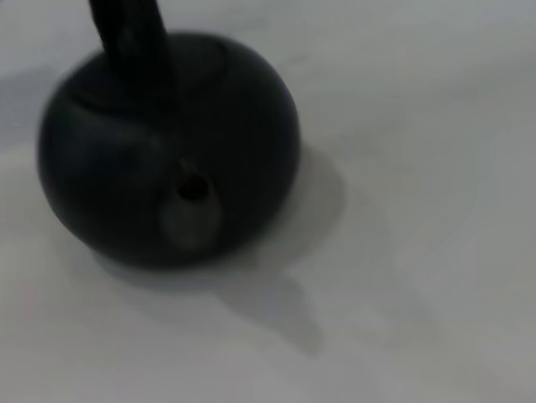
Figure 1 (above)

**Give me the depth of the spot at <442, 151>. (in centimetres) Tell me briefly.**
42.3 cm, roughly.

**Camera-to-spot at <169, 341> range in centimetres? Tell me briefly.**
The depth is 34.5 cm.

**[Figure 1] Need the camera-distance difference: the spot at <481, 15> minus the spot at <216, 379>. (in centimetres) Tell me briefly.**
by 21.1 cm

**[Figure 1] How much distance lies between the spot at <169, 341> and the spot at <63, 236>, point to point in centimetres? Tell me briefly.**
About 10.8 cm, straight-line.

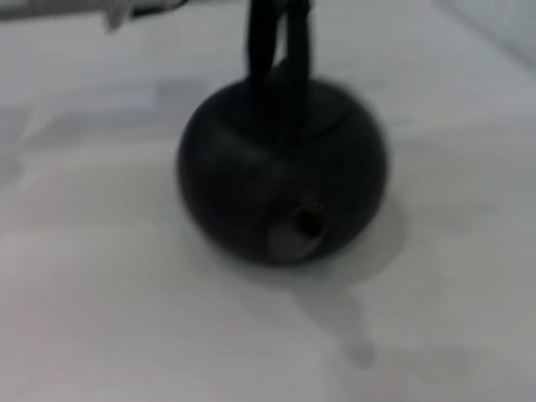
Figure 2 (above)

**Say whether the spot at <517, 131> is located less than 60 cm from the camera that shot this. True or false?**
true

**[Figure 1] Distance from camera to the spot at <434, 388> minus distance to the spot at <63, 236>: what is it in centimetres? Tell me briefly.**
My estimate is -11.1 cm.

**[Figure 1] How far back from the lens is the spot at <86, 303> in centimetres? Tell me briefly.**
Roughly 37.2 cm from the viewpoint.

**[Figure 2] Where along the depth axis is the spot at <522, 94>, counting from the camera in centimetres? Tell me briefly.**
Somewhere near 47.4 cm.

